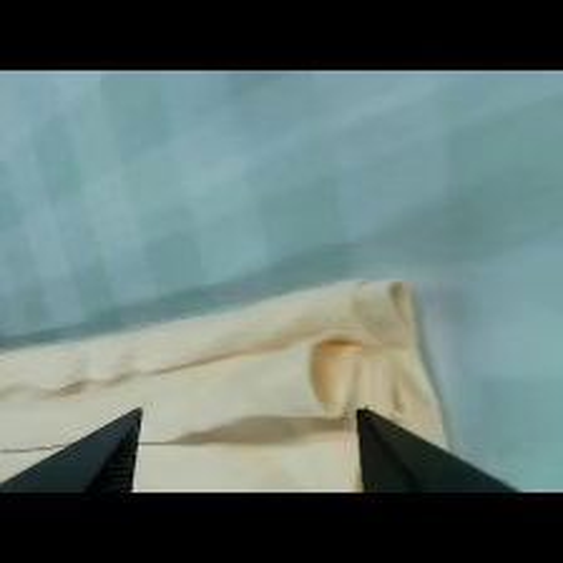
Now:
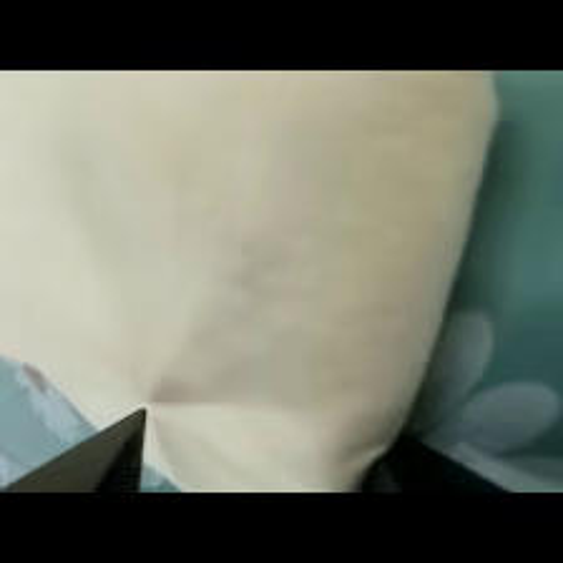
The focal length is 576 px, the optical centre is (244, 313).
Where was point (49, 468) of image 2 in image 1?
on the gripper
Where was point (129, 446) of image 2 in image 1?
on the gripper
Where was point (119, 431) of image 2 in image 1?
on the gripper
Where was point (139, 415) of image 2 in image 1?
on the gripper
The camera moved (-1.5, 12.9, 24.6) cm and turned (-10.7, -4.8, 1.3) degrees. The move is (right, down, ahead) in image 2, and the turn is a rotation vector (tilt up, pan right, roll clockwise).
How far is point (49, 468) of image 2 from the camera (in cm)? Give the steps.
Match in image 1: it moves with the camera, so can't triangulate
Depth by eye ≈ 14.3 cm
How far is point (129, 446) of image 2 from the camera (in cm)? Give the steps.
Match in image 1: it moves with the camera, so can't triangulate
Depth by eye ≈ 17.0 cm
